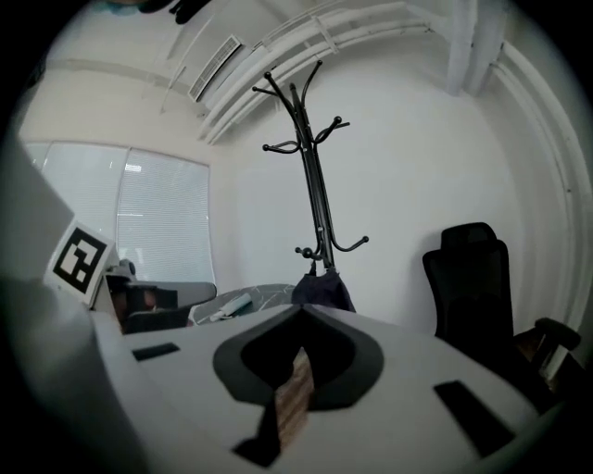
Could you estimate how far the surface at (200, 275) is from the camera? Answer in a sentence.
I'd estimate 1.43 metres.

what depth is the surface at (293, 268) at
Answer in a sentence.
It's 1.24 metres away.

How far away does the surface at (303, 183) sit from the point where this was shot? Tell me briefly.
1.16 metres from the camera.

